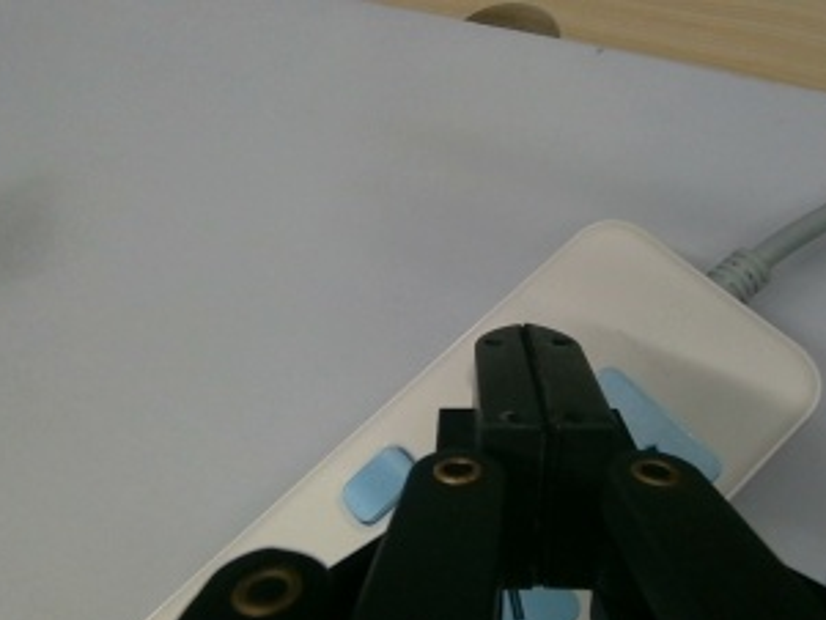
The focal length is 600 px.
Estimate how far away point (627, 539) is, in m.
0.063
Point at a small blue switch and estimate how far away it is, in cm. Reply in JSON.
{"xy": [374, 486], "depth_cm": 14.2}
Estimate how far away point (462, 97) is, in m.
0.223
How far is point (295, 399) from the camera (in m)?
0.186
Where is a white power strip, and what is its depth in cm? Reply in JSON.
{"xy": [659, 327], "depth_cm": 14.4}
